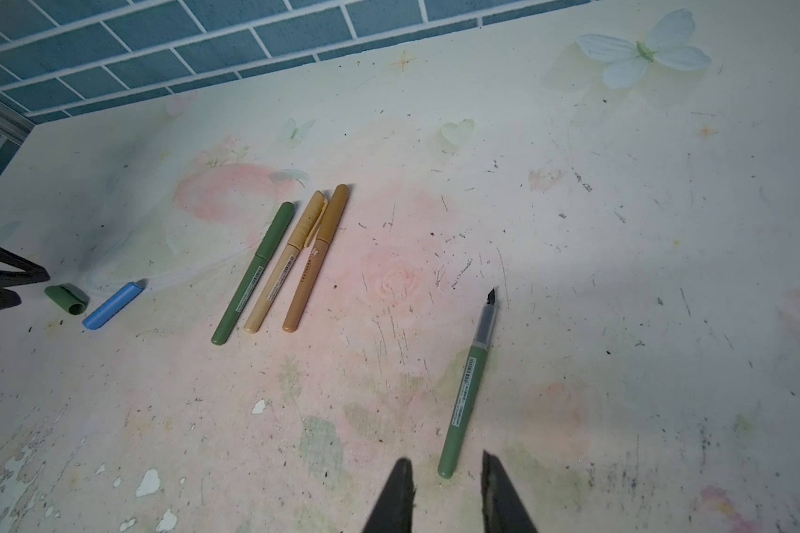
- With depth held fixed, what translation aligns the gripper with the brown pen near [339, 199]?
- Left 9.4 cm / up 2.7 cm
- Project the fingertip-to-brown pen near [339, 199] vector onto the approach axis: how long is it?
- ~24.6 cm
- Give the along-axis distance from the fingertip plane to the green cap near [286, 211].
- ~25.1 cm
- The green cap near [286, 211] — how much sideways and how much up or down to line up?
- Left 15.0 cm / up 1.5 cm
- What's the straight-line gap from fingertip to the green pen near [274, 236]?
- ~28.2 cm
